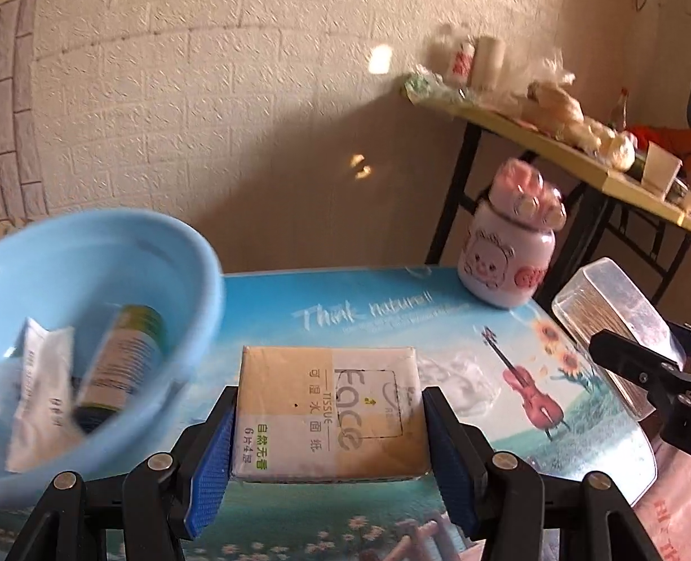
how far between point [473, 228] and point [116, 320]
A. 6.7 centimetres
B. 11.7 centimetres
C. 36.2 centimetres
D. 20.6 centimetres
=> C. 36.2 centimetres
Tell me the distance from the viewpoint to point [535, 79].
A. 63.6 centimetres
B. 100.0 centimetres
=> A. 63.6 centimetres
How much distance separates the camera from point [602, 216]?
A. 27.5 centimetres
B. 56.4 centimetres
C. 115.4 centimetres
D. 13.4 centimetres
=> C. 115.4 centimetres
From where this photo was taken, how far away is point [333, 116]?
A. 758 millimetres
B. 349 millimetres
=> A. 758 millimetres
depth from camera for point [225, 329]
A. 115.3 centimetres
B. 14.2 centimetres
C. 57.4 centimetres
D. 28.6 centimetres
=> D. 28.6 centimetres
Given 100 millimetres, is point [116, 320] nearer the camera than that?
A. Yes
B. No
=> B. No
